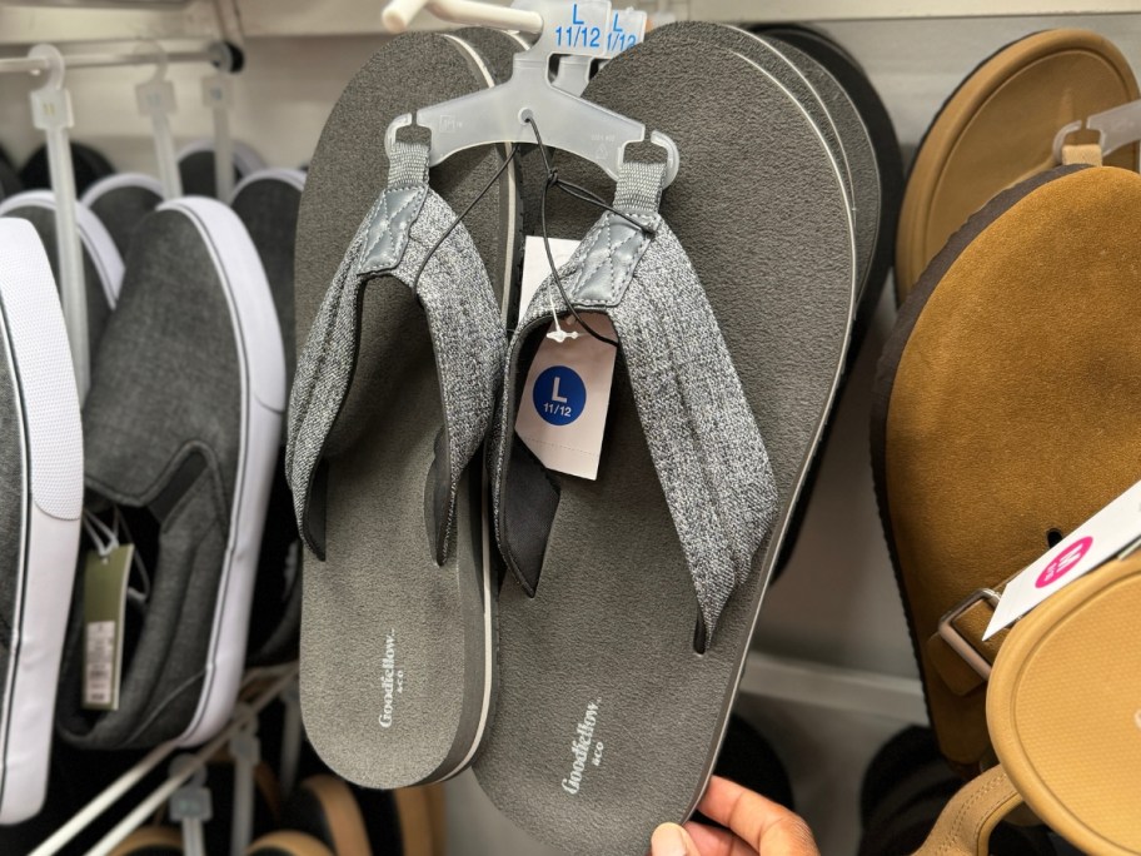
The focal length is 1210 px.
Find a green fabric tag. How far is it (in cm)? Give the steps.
Pixel: (104, 625)
Opposite edges: (99, 710), (113, 550)
Size in the image = √((113 − 99)² + (710 − 550)²) = 161 px
Real size ≈ 7.4 cm
Depth = focal length × real size ÷ size in the image = 1210 × 7.4 ÷ 161 = 55.6 cm
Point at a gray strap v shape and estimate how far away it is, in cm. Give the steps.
Pixel: (663, 391)
Opposite edges: (626, 165), (712, 627)
Size in the image = √((712 − 626)² + (627 − 165)²) = 470 px
Real size ≈ 17.2 cm
Depth = focal length × real size ÷ size in the image = 1210 × 17.2 ÷ 470 = 44.3 cm
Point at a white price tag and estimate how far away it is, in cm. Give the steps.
Pixel: (566, 379)
Opposite edges: (551, 239), (573, 474)
Size in the image = √((573 − 551)² + (474 − 239)²) = 236 px
Real size ≈ 9.5 cm
Depth = focal length × real size ÷ size in the image = 1210 × 9.5 ÷ 236 = 48.7 cm
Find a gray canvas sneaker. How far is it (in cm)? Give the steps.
Pixel: (182, 472)
Opposite edges: (155, 742), (204, 202)
Size in the image = √((204 − 155)² + (742 − 202)²) = 542 px
Real size ≈ 24.6 cm
Depth = focal length × real size ÷ size in the image = 1210 × 24.6 ÷ 542 = 54.9 cm
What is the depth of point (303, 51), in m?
0.676
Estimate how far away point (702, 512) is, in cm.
44.2
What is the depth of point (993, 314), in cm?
45.0
